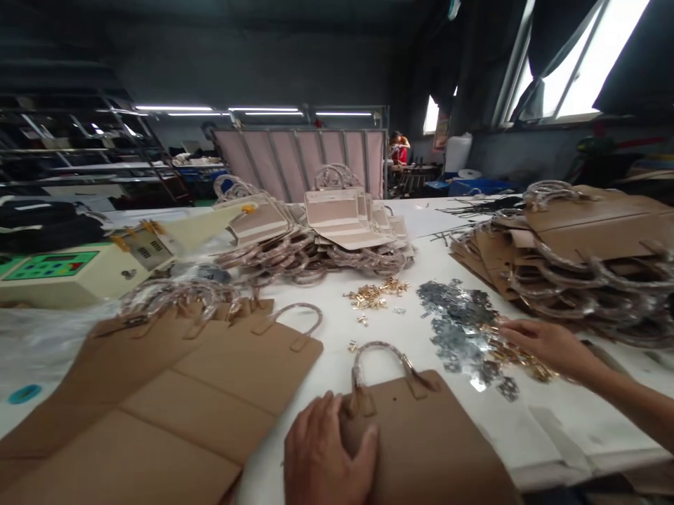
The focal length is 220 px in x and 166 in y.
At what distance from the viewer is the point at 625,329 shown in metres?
0.338

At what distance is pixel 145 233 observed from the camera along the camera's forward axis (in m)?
0.822

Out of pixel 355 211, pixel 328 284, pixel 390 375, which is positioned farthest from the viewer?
pixel 355 211

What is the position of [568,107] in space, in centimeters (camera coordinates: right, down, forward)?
(234.2, -197.2, 186.3)

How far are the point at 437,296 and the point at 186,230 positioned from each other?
0.903 meters

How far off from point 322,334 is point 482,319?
368 millimetres

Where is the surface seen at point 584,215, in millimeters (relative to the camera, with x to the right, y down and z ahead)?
(631, -127, 458)

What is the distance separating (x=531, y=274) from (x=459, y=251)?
12.42 inches

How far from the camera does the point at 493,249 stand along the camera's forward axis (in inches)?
23.99

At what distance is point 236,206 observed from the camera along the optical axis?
835 mm

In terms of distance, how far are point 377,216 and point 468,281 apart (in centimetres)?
48.7

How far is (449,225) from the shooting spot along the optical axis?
1.036 meters

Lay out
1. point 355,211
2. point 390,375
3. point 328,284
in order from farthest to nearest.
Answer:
point 355,211 → point 328,284 → point 390,375

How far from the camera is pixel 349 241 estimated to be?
67.0 centimetres

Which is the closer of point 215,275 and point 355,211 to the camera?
point 215,275

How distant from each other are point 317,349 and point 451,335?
0.284 m

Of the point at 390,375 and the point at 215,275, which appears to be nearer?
the point at 390,375

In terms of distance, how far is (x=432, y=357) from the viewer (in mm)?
395

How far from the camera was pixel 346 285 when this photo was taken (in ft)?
2.181

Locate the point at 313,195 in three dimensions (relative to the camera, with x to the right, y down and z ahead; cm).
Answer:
(-6.6, -24.7, 74.9)

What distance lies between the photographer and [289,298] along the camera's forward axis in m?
0.645

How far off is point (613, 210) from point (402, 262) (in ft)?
1.810
